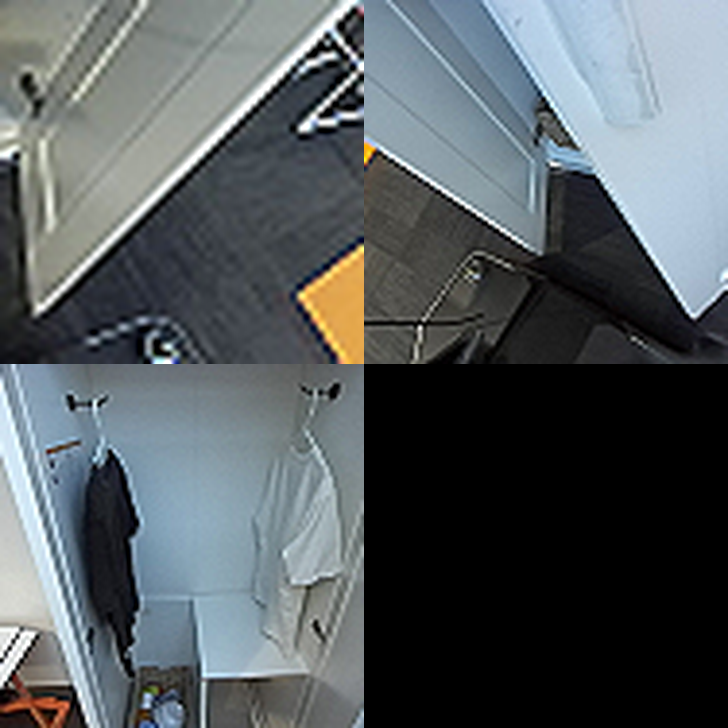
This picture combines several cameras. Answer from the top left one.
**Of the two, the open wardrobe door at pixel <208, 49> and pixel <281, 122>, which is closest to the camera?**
Going with the open wardrobe door at pixel <208, 49>.

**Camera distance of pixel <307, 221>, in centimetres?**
Close to 178.0 cm.

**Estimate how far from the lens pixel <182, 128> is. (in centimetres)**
Roughly 82.6 cm.

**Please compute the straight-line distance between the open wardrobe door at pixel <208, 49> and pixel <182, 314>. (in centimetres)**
~73.5 cm

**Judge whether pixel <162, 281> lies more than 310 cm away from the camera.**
No.

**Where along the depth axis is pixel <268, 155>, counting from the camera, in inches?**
It's roughly 73.2 in from the lens.

